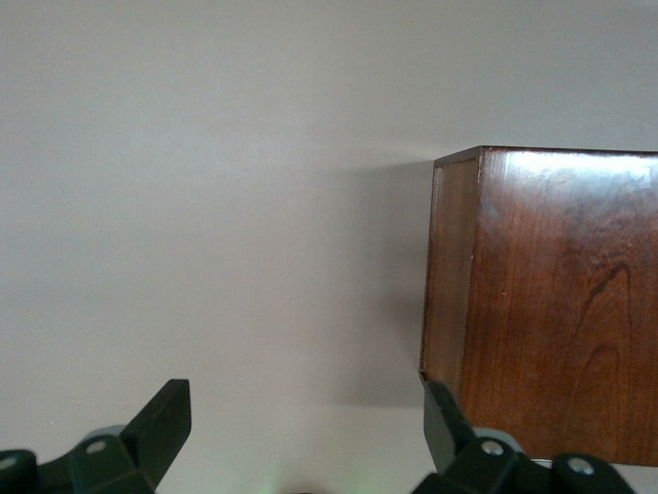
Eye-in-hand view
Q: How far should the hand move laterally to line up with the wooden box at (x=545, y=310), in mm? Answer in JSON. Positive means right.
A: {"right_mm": 237}
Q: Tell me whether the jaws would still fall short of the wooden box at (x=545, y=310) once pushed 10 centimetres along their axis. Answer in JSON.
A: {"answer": true}
